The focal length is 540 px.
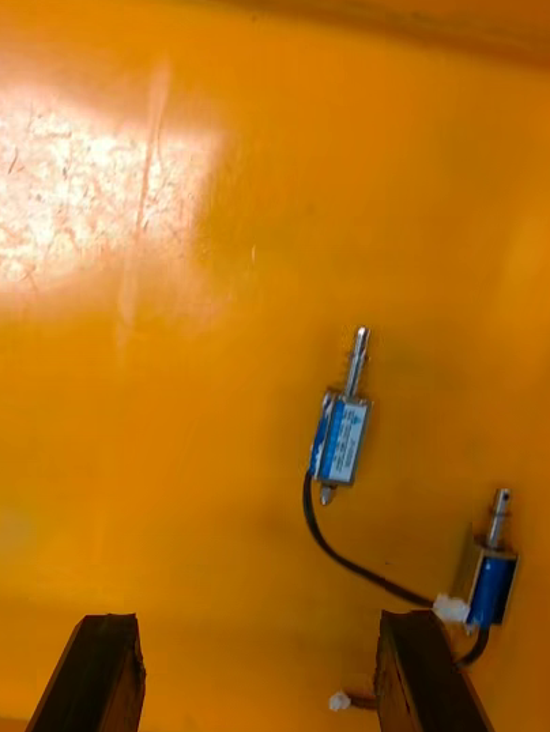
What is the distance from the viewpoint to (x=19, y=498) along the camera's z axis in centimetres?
19.1

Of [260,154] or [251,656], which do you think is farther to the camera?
[251,656]

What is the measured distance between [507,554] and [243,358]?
117mm

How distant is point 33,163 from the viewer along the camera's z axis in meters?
0.17

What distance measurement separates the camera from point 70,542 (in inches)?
7.67

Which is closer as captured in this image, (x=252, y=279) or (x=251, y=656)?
(x=252, y=279)

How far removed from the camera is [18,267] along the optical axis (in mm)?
178

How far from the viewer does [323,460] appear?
0.18 m

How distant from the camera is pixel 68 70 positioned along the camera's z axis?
16.9cm

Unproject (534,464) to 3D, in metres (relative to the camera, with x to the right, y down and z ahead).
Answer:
(0.094, 0.036, 0.193)

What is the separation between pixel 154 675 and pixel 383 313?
0.17 m

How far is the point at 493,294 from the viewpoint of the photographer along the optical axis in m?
0.19

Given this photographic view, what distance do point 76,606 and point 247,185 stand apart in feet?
0.55

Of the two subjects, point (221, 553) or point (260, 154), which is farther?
point (221, 553)

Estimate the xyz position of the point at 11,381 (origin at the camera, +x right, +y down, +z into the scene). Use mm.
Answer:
(-92, 6, 184)

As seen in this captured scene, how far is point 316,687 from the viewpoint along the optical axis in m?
0.21

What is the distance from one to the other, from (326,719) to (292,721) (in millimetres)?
14

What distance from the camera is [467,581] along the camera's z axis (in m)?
0.20

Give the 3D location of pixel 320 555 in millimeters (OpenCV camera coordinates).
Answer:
(17, 72, 200)

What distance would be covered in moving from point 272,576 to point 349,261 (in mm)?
119

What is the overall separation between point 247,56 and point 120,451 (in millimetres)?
139
